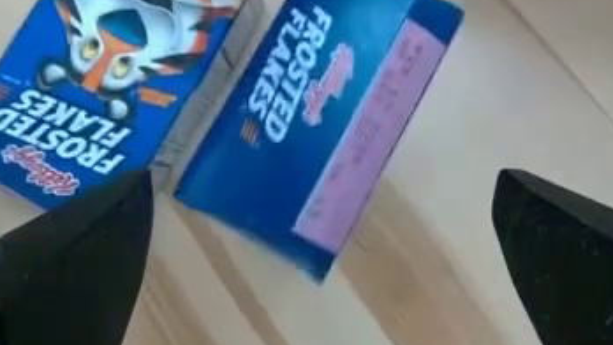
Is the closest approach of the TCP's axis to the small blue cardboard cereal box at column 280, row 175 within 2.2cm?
yes
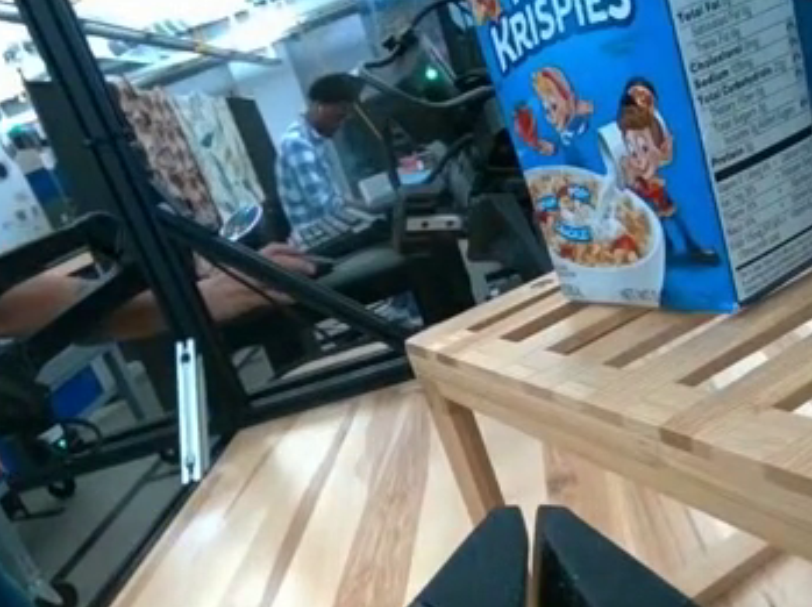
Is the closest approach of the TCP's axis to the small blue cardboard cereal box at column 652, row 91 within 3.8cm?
no
